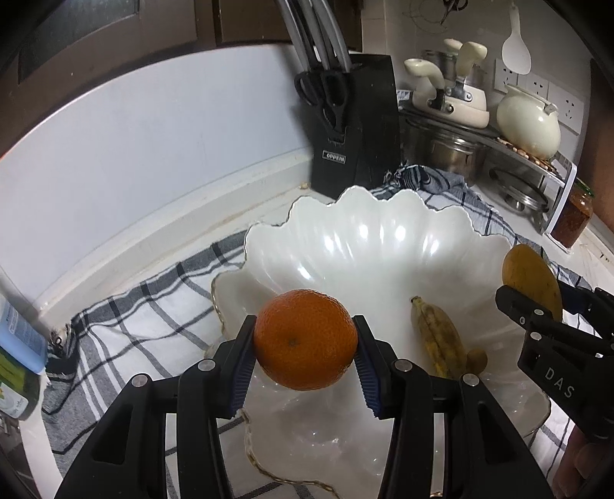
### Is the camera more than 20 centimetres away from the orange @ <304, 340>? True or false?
false

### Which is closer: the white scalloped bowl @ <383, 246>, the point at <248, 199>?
the white scalloped bowl @ <383, 246>

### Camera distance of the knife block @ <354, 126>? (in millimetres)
275 millimetres

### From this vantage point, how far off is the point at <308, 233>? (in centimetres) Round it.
23 centimetres

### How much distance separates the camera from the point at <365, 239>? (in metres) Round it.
0.25 metres

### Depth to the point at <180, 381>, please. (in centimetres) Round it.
6 centimetres

